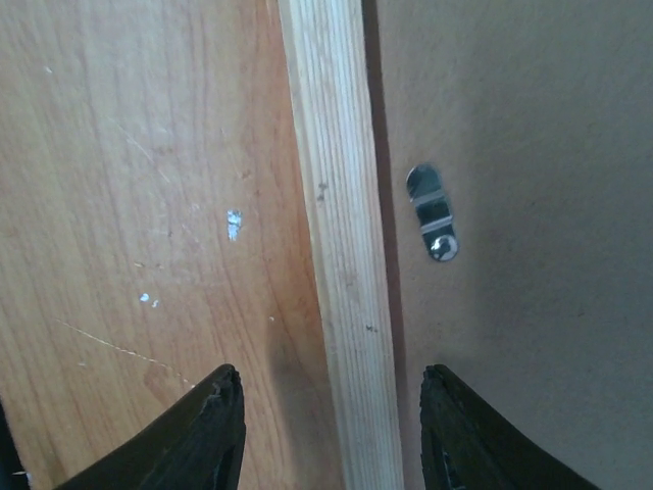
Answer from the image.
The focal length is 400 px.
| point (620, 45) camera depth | 90 mm |
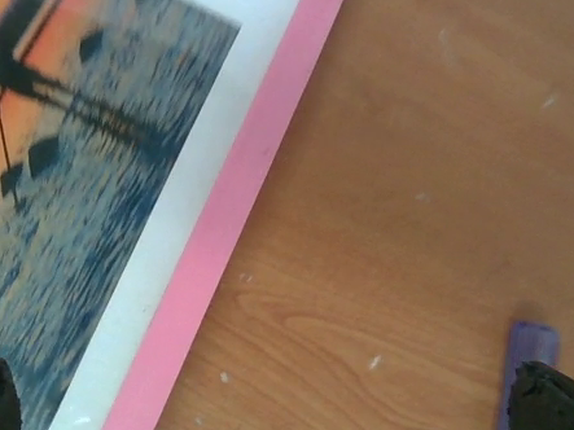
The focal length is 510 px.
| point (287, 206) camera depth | 256 mm |
